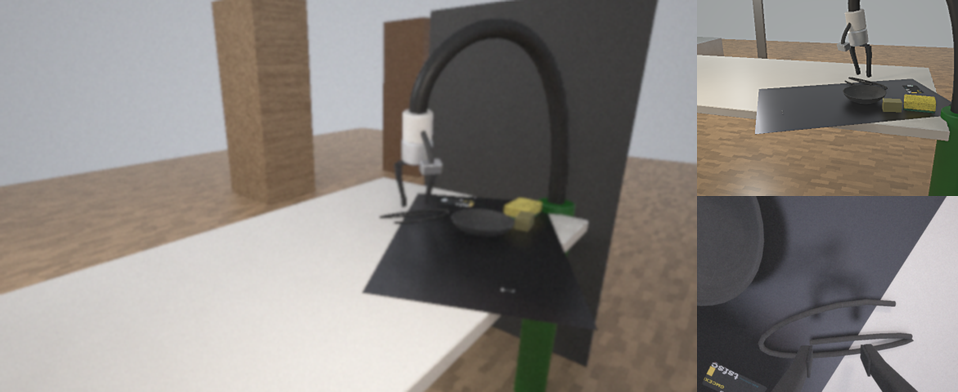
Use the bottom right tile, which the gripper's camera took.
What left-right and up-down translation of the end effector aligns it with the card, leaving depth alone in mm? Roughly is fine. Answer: 153 mm to the left; 82 mm down
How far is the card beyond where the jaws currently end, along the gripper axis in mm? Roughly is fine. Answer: around 59 mm
